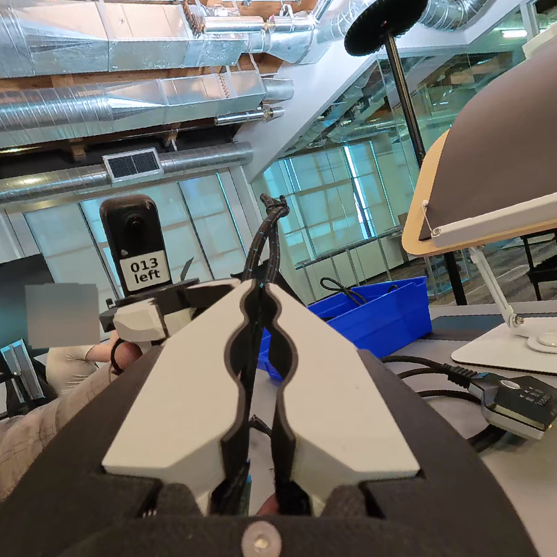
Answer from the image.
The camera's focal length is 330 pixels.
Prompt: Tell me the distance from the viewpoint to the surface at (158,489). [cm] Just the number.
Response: 5.5

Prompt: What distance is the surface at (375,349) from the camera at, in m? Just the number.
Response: 0.553

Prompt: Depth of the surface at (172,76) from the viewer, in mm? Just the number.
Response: 3804

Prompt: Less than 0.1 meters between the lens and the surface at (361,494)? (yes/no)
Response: yes

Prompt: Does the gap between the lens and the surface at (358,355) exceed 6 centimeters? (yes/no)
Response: yes

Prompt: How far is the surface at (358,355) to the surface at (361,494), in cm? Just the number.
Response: 4.1

